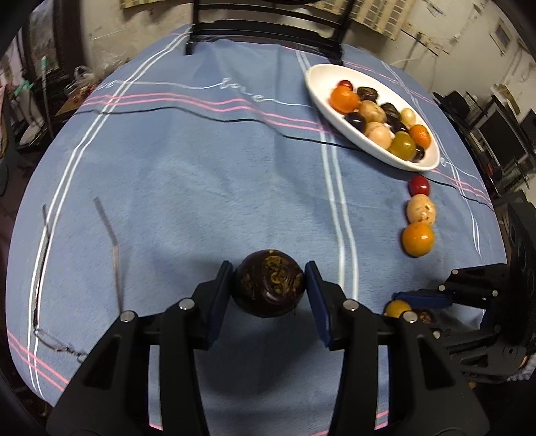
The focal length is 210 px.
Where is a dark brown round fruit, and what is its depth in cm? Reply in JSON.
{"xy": [268, 288], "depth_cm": 10.2}
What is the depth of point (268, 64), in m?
0.305
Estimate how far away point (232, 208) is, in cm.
17.2
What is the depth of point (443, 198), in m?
0.242
